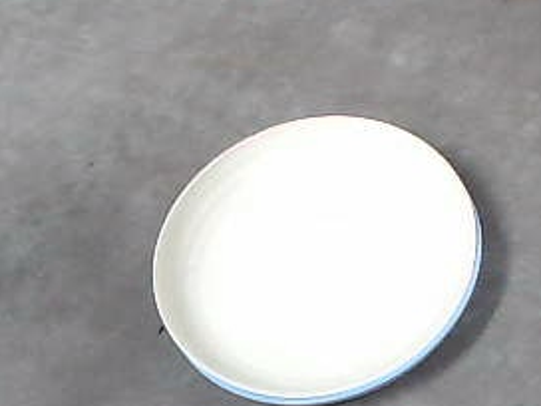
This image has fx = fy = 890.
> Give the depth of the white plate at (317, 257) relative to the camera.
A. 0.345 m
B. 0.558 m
B. 0.558 m
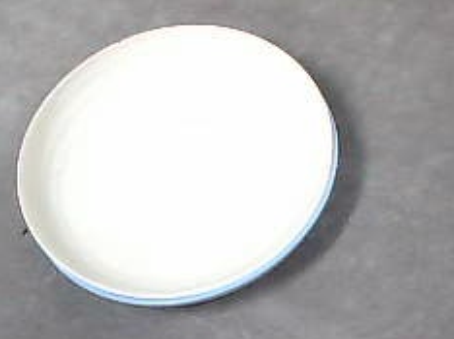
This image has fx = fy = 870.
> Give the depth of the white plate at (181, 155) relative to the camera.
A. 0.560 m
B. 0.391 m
A. 0.560 m
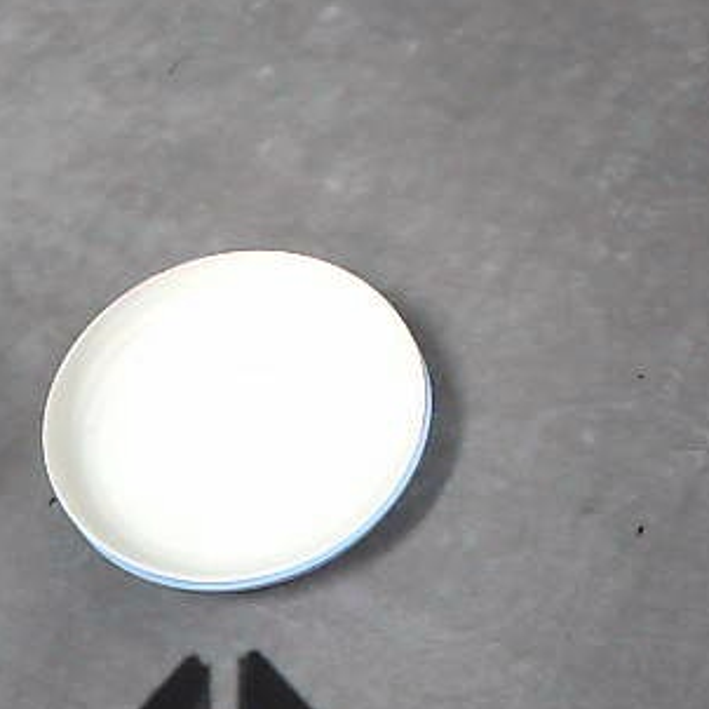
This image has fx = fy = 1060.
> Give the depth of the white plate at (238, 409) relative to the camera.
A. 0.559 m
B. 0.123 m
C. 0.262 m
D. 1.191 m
A. 0.559 m
